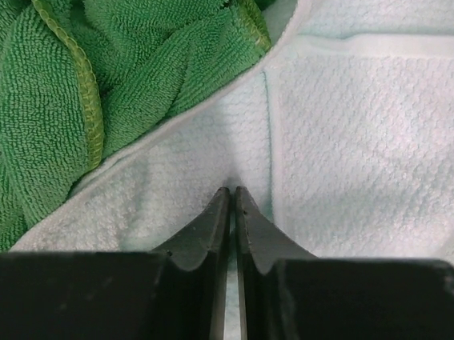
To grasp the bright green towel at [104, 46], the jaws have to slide left.
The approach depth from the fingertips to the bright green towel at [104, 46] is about 1.4 centimetres.
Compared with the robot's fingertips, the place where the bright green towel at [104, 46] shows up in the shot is higher.
